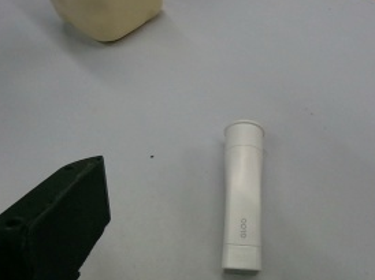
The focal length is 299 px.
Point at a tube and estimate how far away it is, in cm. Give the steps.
Location: (244, 194)
Opposite edges: (241, 272), (244, 122)
Size in the image = sqrt((244 - 241)^2 + (272 - 122)^2) = 150 px
True size: about 8.8 cm
Depth = focal length * true size / size in the image = 299 * 8.8 / 150 = 17.5 cm
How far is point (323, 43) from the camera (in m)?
0.268
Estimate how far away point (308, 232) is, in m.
0.173
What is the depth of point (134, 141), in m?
0.210
